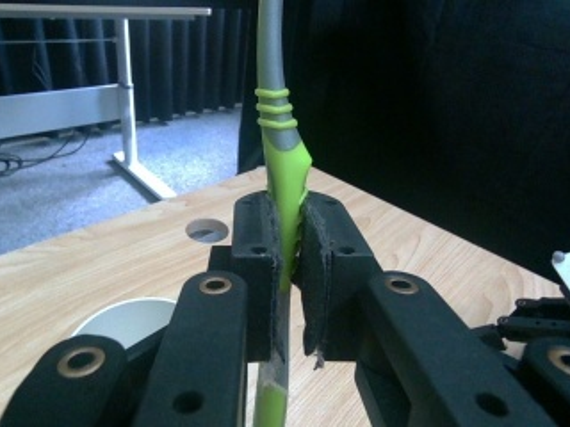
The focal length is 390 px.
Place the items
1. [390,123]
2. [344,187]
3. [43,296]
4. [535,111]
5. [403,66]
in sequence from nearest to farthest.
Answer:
[43,296], [344,187], [535,111], [403,66], [390,123]

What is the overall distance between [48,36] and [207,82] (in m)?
1.075

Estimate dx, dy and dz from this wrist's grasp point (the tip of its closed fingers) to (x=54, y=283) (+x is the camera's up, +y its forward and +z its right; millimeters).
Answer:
(-58, 224, -212)

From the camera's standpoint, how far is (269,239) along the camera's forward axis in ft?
0.275

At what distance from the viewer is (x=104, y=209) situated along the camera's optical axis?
1.513 m

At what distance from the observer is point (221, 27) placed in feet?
8.043

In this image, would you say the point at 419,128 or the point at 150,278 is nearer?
the point at 150,278

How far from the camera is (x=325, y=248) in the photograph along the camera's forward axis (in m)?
0.082

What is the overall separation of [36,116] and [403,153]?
140.2 centimetres

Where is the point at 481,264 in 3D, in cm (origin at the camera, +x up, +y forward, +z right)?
(-6.0, 47.5, 23.0)

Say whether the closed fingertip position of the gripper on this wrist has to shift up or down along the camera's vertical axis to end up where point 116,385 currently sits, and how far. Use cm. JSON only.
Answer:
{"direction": "down", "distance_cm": 1.7}

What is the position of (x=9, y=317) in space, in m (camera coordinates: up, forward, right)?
(-0.086, 0.297, -0.227)

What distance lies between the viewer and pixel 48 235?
1317 mm

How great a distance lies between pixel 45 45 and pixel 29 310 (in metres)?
1.862

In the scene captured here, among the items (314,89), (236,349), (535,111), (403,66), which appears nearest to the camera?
(236,349)

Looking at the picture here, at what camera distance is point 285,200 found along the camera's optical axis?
0.099m

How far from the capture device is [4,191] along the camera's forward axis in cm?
150.5

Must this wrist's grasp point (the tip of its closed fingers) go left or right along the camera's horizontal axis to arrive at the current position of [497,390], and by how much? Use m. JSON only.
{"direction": "right", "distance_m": 0.028}

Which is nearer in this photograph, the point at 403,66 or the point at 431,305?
the point at 431,305

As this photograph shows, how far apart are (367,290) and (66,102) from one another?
1.739 meters

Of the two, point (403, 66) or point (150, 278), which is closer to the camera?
point (150, 278)

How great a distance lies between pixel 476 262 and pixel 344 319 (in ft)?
1.480

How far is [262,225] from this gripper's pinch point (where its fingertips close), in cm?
2.5

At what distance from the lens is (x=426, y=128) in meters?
1.334

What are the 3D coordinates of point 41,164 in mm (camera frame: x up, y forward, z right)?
(234, 1738, -1158)

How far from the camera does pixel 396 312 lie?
67 mm

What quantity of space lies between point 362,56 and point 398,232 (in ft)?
3.605
